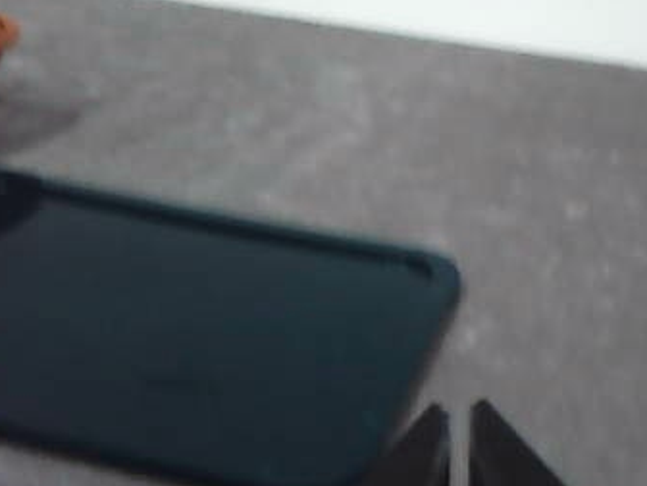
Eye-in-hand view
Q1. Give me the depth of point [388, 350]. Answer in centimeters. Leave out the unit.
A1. 35.2

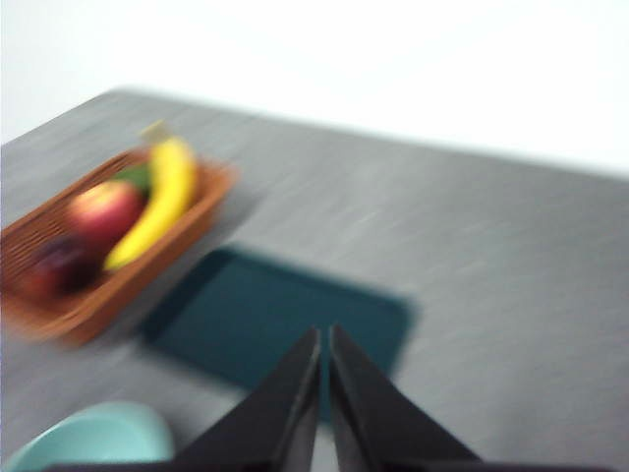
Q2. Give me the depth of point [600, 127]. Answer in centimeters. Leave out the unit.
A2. 64.3

